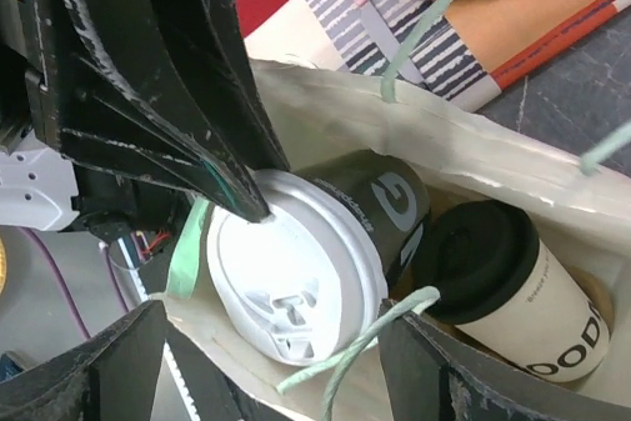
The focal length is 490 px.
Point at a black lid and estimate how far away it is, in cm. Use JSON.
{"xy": [477, 251], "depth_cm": 29.6}
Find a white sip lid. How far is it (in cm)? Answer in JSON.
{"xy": [298, 276], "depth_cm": 20.0}
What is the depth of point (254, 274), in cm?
21.6
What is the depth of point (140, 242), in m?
0.59
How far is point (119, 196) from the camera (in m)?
0.46
